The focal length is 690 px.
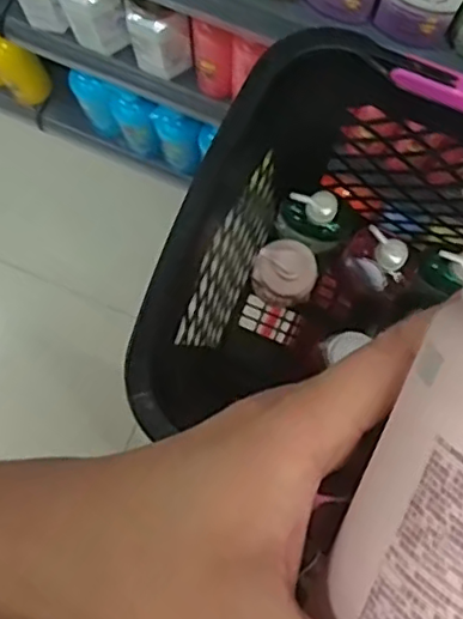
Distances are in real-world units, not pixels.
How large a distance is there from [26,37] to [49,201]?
1.774 ft

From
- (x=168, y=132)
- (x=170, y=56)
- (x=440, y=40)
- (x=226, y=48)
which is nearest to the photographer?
(x=440, y=40)

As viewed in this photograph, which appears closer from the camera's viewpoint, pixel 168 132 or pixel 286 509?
pixel 286 509

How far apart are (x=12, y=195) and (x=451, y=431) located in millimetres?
1556

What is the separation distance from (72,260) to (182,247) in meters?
1.13

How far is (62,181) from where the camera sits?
1.52 metres

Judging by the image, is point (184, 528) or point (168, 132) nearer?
point (184, 528)

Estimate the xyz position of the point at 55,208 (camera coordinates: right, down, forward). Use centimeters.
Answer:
(-40.2, -23.3, 158.2)

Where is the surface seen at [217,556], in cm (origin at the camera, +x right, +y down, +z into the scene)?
(-0.4, 6.8, 20.8)

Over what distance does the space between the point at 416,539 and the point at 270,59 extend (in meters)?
0.46

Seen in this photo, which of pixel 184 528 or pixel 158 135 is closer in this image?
pixel 184 528

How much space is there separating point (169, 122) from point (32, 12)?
27.8 cm

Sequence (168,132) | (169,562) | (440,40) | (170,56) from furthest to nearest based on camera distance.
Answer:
(168,132), (170,56), (440,40), (169,562)

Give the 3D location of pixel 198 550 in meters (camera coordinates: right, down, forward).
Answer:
(-0.009, 0.067, 0.210)

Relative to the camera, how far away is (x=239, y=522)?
211 mm

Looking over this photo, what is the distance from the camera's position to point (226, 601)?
203mm

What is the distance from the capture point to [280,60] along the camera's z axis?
1.831ft

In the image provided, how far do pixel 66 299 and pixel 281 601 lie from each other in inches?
61.05

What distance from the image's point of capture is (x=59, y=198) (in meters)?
1.56

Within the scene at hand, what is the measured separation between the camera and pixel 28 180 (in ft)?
5.11

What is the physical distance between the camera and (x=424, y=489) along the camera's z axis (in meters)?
0.18

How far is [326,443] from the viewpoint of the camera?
21.4 cm

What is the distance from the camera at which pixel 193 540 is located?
0.21 m
